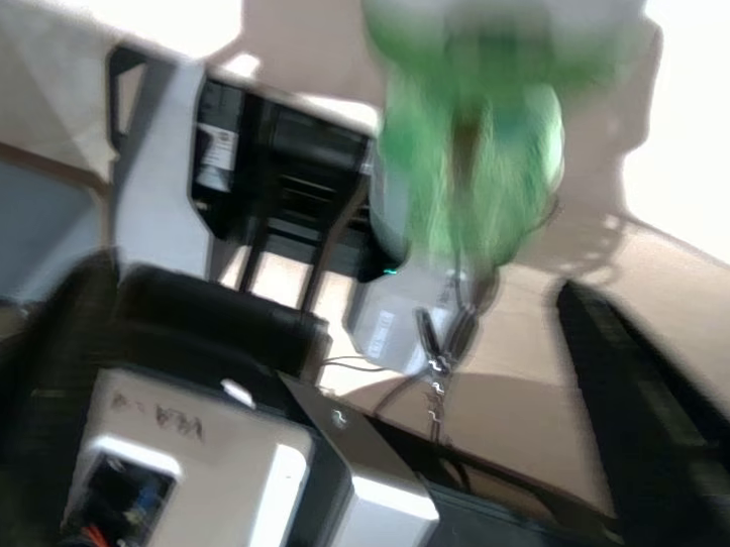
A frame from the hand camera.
* **camera-to-point at (164, 24) distance:** 23.4 cm
* **the point at (718, 178) distance from viewpoint:** 22.6 cm
* **distance the point at (213, 24) to the point at (718, 211):** 18.2 cm
